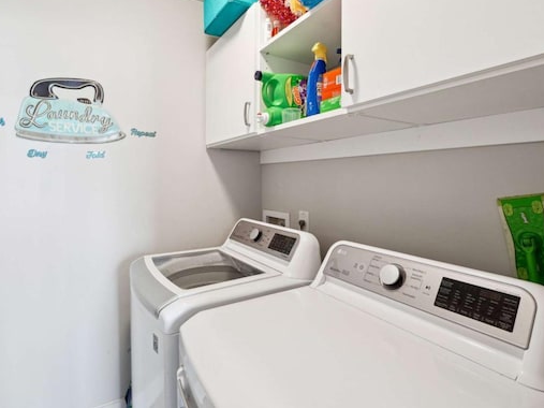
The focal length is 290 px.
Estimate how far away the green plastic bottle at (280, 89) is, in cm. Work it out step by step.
Edges: (254, 78), (306, 78)
Real size: about 23.3 cm
Size in the image = 306 - 254 = 52 px
Depth = focal length * real size / size in the image = 290 * 23.3 / 52 = 129.9 cm
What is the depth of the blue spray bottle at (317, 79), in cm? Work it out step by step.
Edges: (321, 43), (310, 116)
Real size: about 28.6 cm
Size in the image = sqrt((321 - 310)^2 + (116 - 43)^2) = 74 px
Depth = focal length * real size / size in the image = 290 * 28.6 / 74 = 112.1 cm
